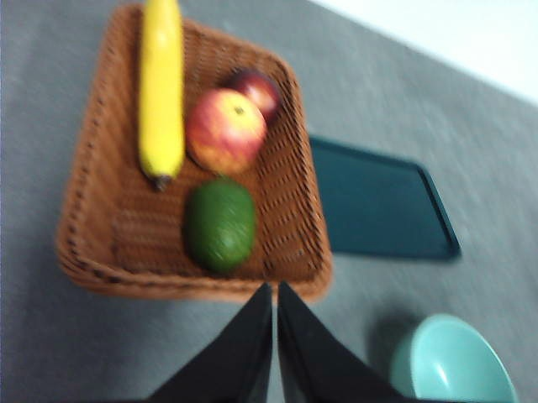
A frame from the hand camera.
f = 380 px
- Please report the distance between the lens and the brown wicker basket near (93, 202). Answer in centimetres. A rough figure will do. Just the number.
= 26
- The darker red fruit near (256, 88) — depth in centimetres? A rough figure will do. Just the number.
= 37
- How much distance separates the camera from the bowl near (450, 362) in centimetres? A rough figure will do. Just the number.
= 38
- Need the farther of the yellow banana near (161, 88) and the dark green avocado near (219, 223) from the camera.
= yellow banana
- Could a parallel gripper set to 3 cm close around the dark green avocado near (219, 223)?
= no
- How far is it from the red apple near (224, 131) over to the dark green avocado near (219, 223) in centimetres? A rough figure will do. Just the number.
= 9
